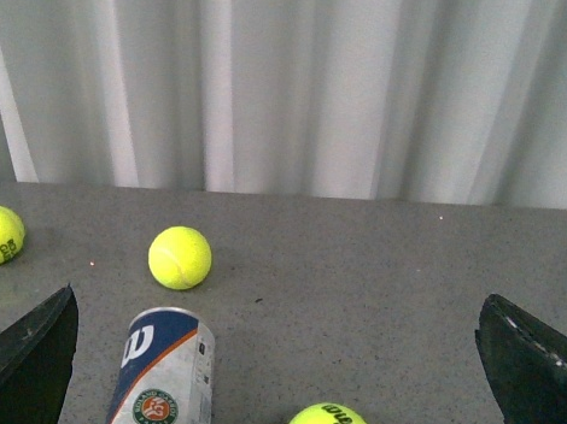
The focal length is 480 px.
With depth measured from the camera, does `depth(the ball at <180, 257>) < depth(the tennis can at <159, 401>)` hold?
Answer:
no
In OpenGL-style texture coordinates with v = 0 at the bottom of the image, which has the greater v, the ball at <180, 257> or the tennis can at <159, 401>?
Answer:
the ball
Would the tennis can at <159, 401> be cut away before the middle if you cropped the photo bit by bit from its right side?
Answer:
no
